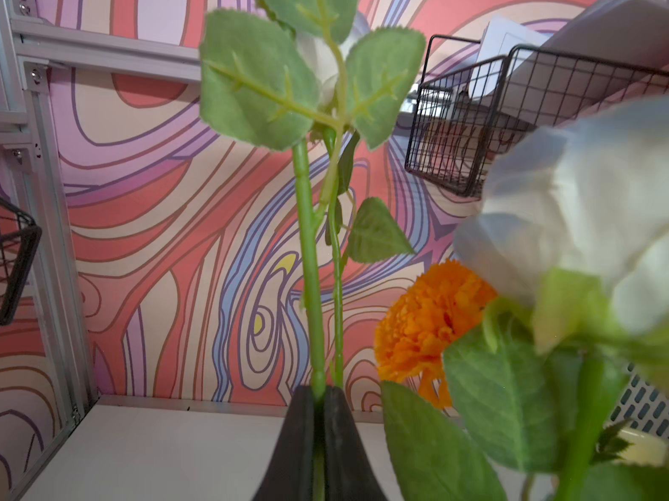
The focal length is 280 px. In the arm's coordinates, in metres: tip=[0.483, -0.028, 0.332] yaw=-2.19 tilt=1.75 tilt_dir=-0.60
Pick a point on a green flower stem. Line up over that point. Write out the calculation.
Green flower stem: at (320, 385)
Where the gripper would land: (317, 403)
Error right in the picture ≈ 0.000 m
Error up in the picture ≈ -0.002 m
Picture right, in the arm's axes = (cos(yaw), sin(yaw)) = (cos(-2.19), sin(-2.19)) = (-0.580, -0.814)
Picture up, in the arm's axes = (-sin(yaw), cos(yaw)) = (0.814, -0.580)
Move = error right × picture right + error up × picture up = 0.000 × (-0.580, -0.814) + (-0.002) × (0.814, -0.580) = (-0.002, 0.001) m
Goal = tip + move = (0.483, -0.028) + (-0.002, 0.001) = (0.481, -0.027) m
Length of the move = √((-0.002)² + 0.001²) = 0.002 m
Already lined up (within 0.02 m)? 0.002 < 0.02, so yes
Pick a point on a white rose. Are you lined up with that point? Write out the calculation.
White rose: at (602, 196)
Where the gripper would land: (317, 403)
Error right in the picture ≈ 0.052 m
Error up in the picture ≈ -0.017 m, after correcting for the viewing angle (in raw pixels, the point is above the landing spot)
Picture right, in the arm's axes = (cos(yaw), sin(yaw)) = (cos(-2.19), sin(-2.19)) = (-0.580, -0.814)
Picture up, in the arm's axes = (-sin(yaw), cos(yaw)) = (0.814, -0.580)
Move = error right × picture right + error up × picture up = 0.052 × (-0.580, -0.814) + (-0.017) × (0.814, -0.580) = (-0.044, -0.032) m
Goal = tip + move = (0.483, -0.028) + (-0.044, -0.032) = (0.439, -0.060) m
Length of the move = √((-0.044)² + (-0.032)²) = 0.054 m
Lined up (within 0.02 m)? 0.054 ≥ 0.02, so no
